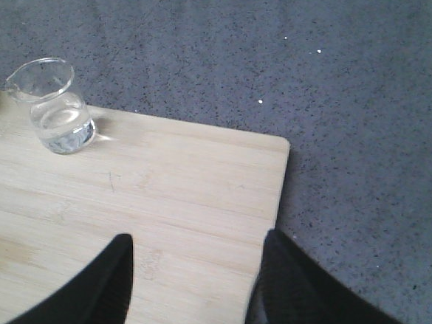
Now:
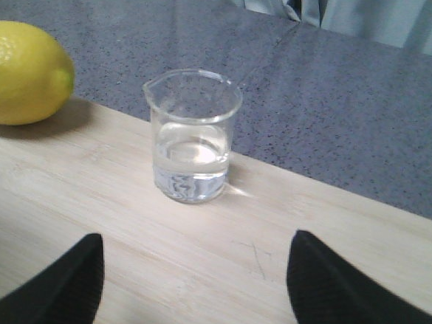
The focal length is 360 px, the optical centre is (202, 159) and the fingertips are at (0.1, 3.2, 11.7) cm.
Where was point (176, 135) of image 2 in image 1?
[47, 109]
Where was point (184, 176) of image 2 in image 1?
[56, 136]
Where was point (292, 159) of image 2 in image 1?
[160, 102]
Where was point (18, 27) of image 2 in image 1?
out of view
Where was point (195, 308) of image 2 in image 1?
[66, 217]
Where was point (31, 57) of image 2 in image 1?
out of view
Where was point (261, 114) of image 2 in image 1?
[141, 69]
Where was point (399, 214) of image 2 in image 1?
[214, 130]
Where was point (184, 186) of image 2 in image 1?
[59, 143]
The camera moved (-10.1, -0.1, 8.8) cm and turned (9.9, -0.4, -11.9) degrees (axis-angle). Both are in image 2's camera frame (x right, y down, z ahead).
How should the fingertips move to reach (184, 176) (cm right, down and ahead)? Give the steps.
Match in image 1: (56, 136)
Lens distortion: small
Without the rotation = (56, 136) rotated by (-9.9, 0.4, 11.9) degrees = (61, 169)
Shift in x = 61 − 184 = -123 px
Pixels from centre = 61 − 202 = -141 px
Depth = (focal length × move right − pixels from centre × move ahead) ÷ shift = (360 × (-10.1) − (-141) × 8.8) ÷ (-123) = (-3636 − (-1240.8)) ÷ (-123) = -2395.2 ÷ (-123) = 19.5 cm
Right of the camera = (x − centre x) × depth ÷ focal length = (184 − 202) × 19.5 ÷ 360 = -1.0 cm
Down from the camera = (y − centre y) × depth ÷ focal length = (176 − 159) × 19.5 ÷ 360 = 0.9 cm
From the fingertips = (right, down, depth) − fingertips = (-1.0, 0.9, 19.5) − (0.1, 3.2, 11.7) = (-1.1, -2.3, 7.8) cm
If I closed now, would that point be between the fingertips? no
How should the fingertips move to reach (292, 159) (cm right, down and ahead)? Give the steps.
Match in image 1: (160, 102)
Lens distortion: small
Without the rotation = (160, 102) rotated by (-9.9, 0.4, 11.9) degrees = (169, 157)
Shift in x = 169 − 292 = -123 px
Pixels from centre = 169 − 202 = -33 px
Depth = (focal length × move right − pixels from centre × move ahead) ÷ shift = (360 × (-10.1) − (-33) × 8.8) ÷ (-123) = (-3636 − (-290.4)) ÷ (-123) = -3345.6 ÷ (-123) = 27.2 cm
Right of the camera = (x − centre x) × depth ÷ focal length = (292 − 202) × 27.2 ÷ 360 = 6.8 cm
Down from the camera = (y − centre y) × depth ÷ focal length = (159 − 159) × 27.2 ÷ 360 = 0.0 cm
From the fingertips = (right, down, depth) − fingertips = (6.8, 0.0, 27.2) − (0.1, 3.2, 11.7) = (6.7, -3.2, 15.5) cm
If I closed now, would that point be between the fingertips? no
